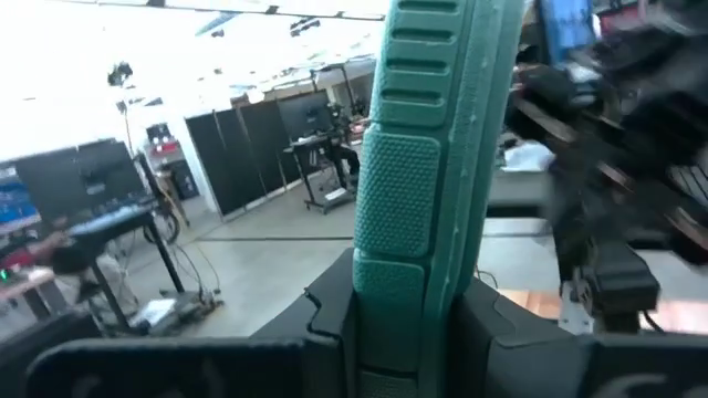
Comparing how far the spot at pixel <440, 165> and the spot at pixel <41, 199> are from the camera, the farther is the spot at pixel <41, 199>.
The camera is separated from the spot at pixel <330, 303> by 7.0 cm.
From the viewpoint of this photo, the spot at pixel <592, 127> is 25.2 cm away.
